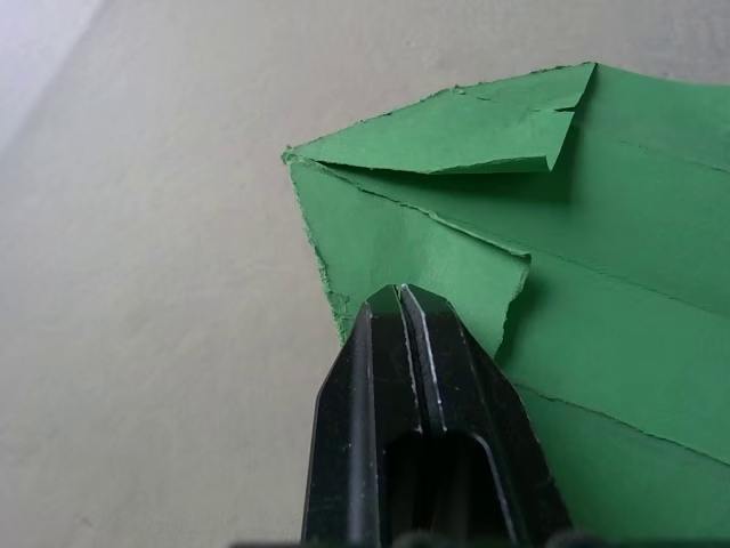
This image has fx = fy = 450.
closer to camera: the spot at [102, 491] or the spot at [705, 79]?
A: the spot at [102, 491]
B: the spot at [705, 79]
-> A
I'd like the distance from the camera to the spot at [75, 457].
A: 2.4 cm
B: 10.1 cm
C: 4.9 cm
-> B
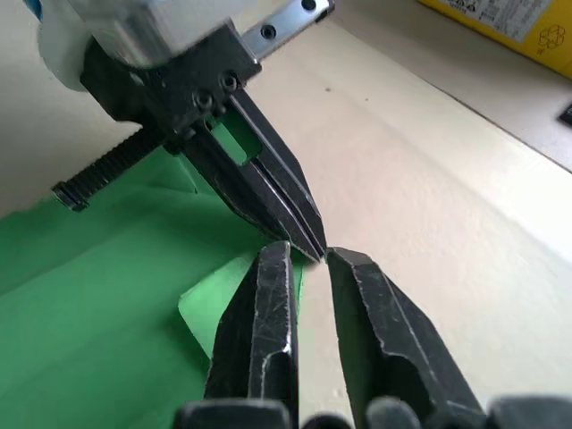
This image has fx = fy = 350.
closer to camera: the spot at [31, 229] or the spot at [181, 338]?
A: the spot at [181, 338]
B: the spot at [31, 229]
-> A
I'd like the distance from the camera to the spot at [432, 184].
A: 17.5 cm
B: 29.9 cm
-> A
